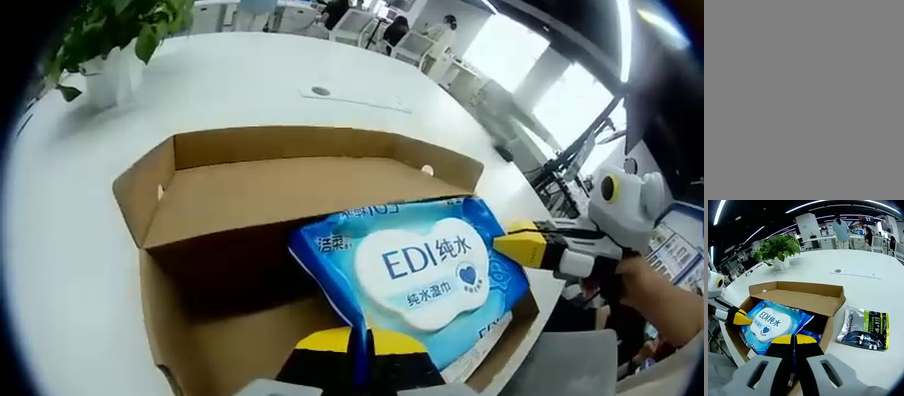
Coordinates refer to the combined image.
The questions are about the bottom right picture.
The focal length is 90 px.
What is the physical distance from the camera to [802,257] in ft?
2.612

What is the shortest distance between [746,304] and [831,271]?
438mm

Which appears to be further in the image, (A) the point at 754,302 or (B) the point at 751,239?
(B) the point at 751,239

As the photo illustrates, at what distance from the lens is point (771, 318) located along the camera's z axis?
0.160 metres

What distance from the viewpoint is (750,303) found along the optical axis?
27.6 centimetres

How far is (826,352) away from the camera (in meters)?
0.169

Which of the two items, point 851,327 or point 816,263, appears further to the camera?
point 816,263

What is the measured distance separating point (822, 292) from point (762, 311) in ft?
0.674

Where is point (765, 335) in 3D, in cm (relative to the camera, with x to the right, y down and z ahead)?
(-7.0, 6.8, 13.3)

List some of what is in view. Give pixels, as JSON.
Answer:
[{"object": "box", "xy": [797, 292]}, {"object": "table", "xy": [891, 281]}]

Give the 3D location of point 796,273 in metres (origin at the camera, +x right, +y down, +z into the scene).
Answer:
(-0.059, -0.159, 0.534)

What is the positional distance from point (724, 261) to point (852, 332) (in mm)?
7385

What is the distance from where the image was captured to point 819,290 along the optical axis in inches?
11.95

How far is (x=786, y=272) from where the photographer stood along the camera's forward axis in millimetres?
590

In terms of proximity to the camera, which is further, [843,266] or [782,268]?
[782,268]

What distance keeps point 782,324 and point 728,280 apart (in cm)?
567.1

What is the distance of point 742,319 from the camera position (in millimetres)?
158

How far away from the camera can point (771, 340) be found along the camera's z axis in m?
0.125
